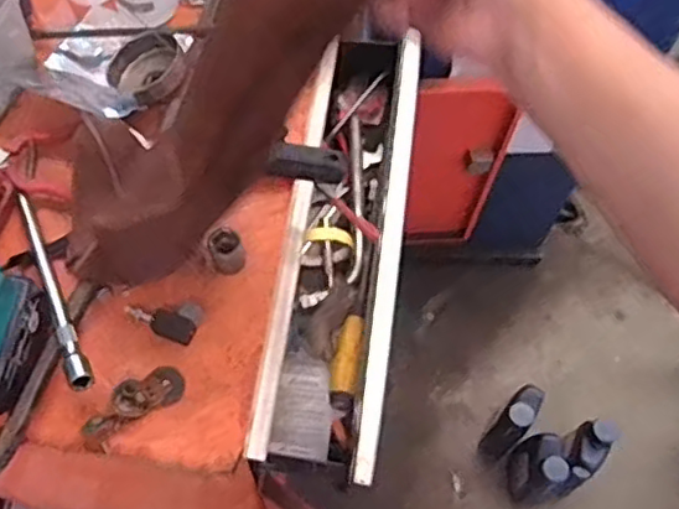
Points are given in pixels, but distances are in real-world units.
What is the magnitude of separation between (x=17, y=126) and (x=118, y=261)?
8.92 inches

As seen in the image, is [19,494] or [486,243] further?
[486,243]

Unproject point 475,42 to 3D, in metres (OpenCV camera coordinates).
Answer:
(0.088, -0.139, 0.514)

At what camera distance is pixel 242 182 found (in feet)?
2.138

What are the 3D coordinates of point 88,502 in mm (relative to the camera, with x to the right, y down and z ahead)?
(-509, 502, 1444)

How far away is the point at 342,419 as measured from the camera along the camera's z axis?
852mm

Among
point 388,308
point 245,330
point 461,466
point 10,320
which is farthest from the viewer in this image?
point 461,466

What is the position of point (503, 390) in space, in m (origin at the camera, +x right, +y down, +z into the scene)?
(0.355, 0.303, 1.646)

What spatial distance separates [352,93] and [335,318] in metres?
0.357

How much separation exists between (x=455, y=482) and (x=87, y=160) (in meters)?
1.081

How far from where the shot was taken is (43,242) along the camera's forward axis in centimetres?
70.2

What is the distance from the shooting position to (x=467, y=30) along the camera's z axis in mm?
517

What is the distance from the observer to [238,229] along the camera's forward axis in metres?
0.717

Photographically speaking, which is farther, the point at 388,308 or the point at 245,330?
the point at 388,308

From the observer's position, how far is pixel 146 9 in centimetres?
80.7

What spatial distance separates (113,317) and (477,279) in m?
1.117

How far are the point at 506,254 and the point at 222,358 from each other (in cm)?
109.0

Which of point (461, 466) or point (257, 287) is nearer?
point (257, 287)

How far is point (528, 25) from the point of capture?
1.581ft

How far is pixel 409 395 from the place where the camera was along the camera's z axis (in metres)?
1.532

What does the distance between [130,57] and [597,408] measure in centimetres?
125.9

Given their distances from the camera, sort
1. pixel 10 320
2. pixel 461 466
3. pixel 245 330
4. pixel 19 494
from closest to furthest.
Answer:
1. pixel 10 320
2. pixel 245 330
3. pixel 19 494
4. pixel 461 466

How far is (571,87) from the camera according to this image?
46.7cm
